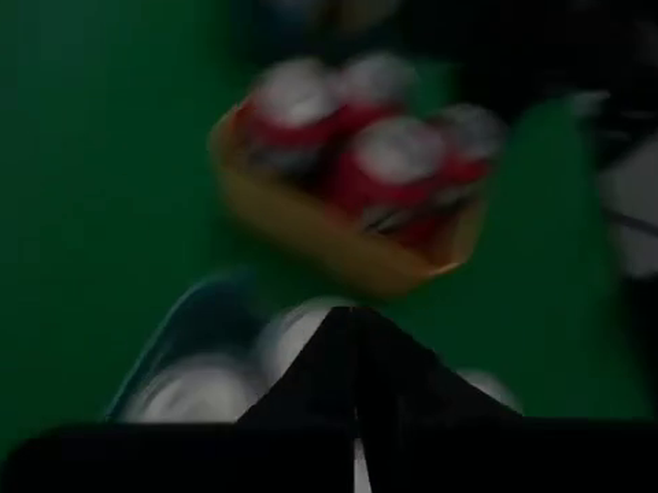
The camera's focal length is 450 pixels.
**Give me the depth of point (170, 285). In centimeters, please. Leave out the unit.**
33.1

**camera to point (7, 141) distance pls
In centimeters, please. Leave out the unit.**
34.7

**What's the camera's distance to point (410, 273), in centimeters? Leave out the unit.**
32.8

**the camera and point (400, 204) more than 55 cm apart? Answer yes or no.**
No.

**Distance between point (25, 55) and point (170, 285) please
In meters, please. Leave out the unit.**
0.270

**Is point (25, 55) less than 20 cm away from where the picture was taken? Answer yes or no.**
No.

